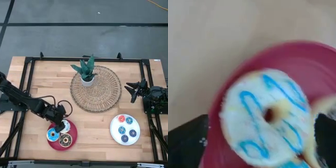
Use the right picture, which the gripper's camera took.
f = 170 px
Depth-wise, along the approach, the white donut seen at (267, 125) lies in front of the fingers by 0.02 meters.
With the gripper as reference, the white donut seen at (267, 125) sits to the right.
